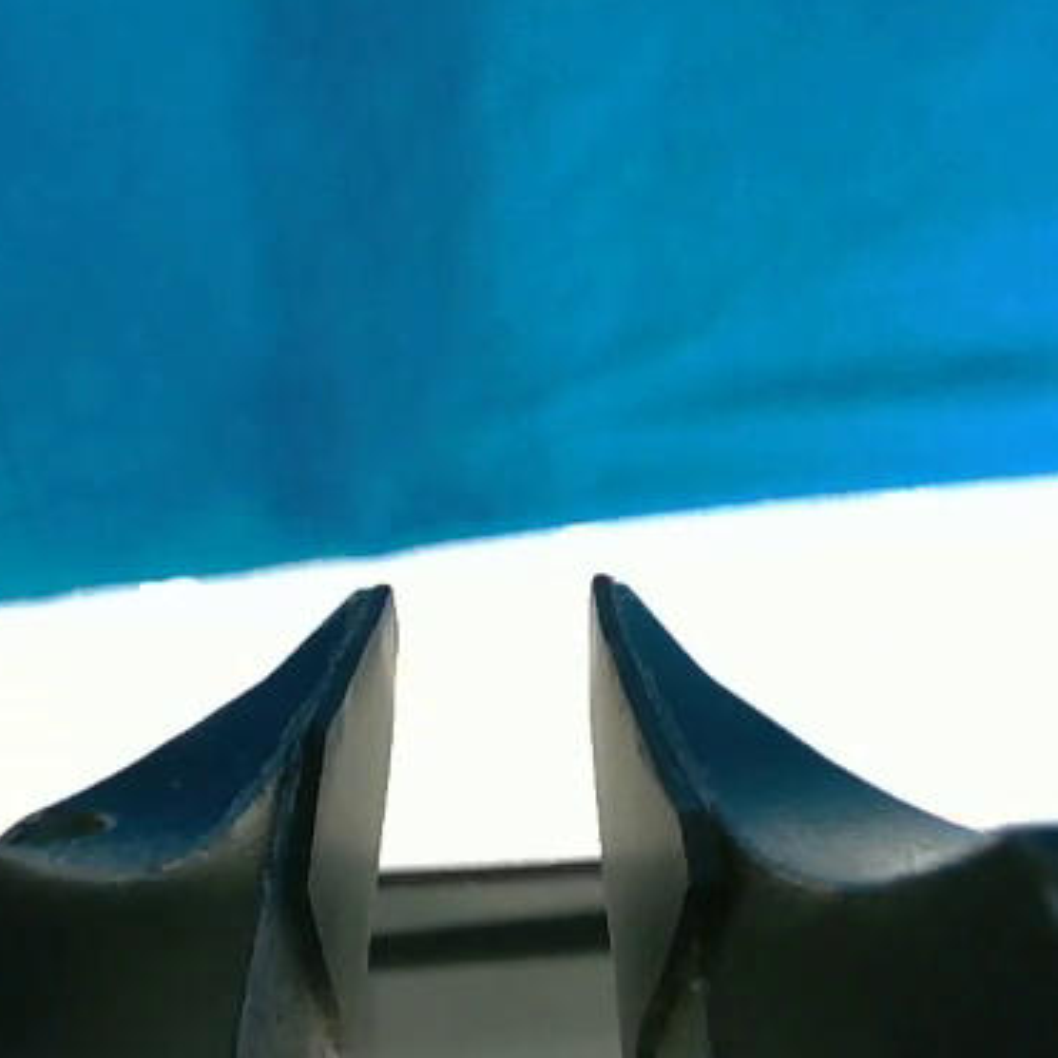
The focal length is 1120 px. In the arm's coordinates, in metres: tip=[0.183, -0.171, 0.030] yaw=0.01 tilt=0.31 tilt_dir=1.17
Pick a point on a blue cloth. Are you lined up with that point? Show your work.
Blue cloth: at (243, 172)
Where the gripper would land: (467, 512)
Offset right in the picture ~ -0.025 m
Offset up in the picture ~ 0.055 m
Picture right, in the arm's axes = (cos(yaw), sin(yaw)) = (cos(0.01), sin(0.01)) = (1.000, 0.010)
Picture up, in the arm's axes = (-sin(yaw), cos(yaw)) = (-0.010, 1.000)
Move = offset right * picture right + offset up * picture up = -0.025 * (1.000, 0.010) + 0.055 * (-0.010, 1.000) = (-0.026, 0.055) m
New position = tip + move = (0.183, -0.171) + (-0.026, 0.055) = (0.157, -0.116) m
Length of the move = sqrt((-0.026)**2 + 0.055**2) = 0.061 m
Lined up (within 0.02 m)? 0.061 >= 0.02, so no
